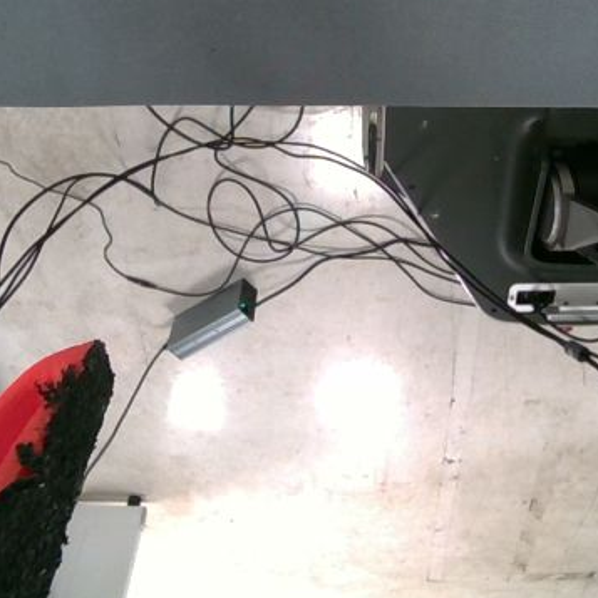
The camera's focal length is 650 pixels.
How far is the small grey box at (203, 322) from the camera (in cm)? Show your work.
Actual size: about 22.8 cm
Endpoints: (164, 345), (256, 293)
Size in the image = sqrt((256 - 164)^2 + (345 - 293)^2) = 106 px
Distance from the camera = focal length * actual size / size in the image = 650 * 22.8 / 106 = 139.8 cm
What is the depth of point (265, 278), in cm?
143.3
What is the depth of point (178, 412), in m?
1.710
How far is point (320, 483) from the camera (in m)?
1.889
